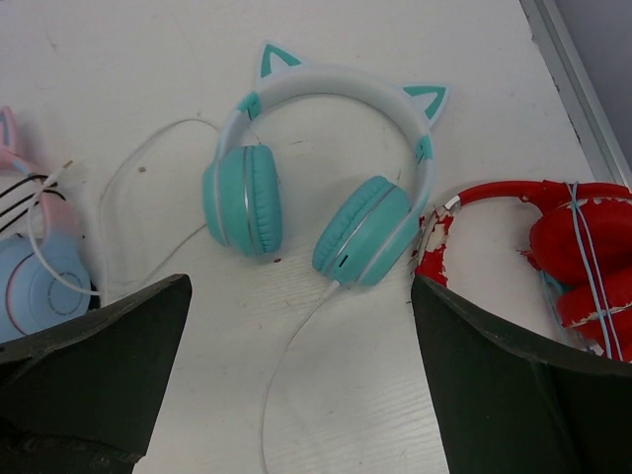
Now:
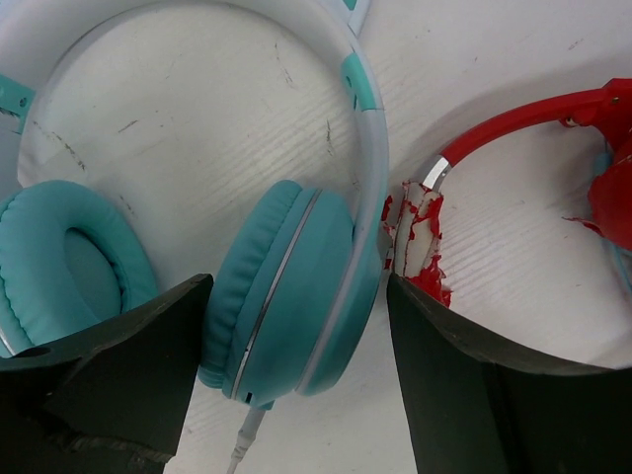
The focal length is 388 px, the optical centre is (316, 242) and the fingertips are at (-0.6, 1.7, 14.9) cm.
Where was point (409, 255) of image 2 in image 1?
[430, 239]
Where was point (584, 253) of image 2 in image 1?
[527, 279]
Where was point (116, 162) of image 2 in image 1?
[282, 158]
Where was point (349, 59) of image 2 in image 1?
[424, 137]
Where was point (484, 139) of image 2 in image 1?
[480, 196]
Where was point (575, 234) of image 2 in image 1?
[523, 266]
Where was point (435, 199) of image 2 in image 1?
[449, 216]
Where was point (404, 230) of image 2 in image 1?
[430, 226]
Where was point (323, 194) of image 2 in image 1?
[396, 188]
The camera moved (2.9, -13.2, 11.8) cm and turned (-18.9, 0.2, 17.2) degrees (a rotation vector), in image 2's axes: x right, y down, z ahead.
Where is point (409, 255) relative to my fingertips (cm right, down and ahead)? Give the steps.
Match in image 1: (430, 239)
Lens distortion: small
Without the rotation = (430, 239) rotated by (18.9, -0.2, -17.2) degrees = (410, 71)
Disparity in y = 71 − 255 = -184 px
Pixels from centre = 71 − 242 = -171 px
Depth = (focal length × move down − pixels from centre × move ahead) / disparity = (388 × (-13.2) − (-171) × 11.8) / (-184) = (-5121.6 − (-2017.8)) / (-184) = -3103.8 / (-184) = 16.9 cm
Right of the camera = (x − centre x) × depth / focal length = (409 − 316) × 16.9 / 388 = 4.1 cm
Down from the camera = (y − centre y) × depth / focal length = (255 − 242) × 16.9 / 388 = 0.6 cm
Offset = (right, down, depth) − fingertips = (4.1, 0.6, 16.9) − (-0.6, 1.7, 14.9) = (4.7, -1.1, 2.0) cm
Between the fingers? no
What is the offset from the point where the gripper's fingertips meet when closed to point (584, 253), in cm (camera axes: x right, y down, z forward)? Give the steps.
Match in image 1: (527, 279)
Lens distortion: small
Without the rotation = (527, 279) rotated by (18.9, -0.2, -17.2) degrees = (518, 83)
Disparity in y = 83 − 253 = -170 px
Pixels from centre = 83 − 242 = -159 px
Depth = (focal length × move down − pixels from centre × move ahead) / disparity = (388 × (-13.2) − (-159) × 11.8) / (-170) = (-5121.6 − (-1876.2)) / (-170) = -3245.4 / (-170) = 19.1 cm
Right of the camera ≈ 13.4 cm
Down from the camera ≈ 0.5 cm
Offset = (right, down, depth) − fingertips = (13.4, 0.5, 19.1) − (-0.6, 1.7, 14.9) = (14.0, -1.2, 4.2) cm
Between the fingers? no
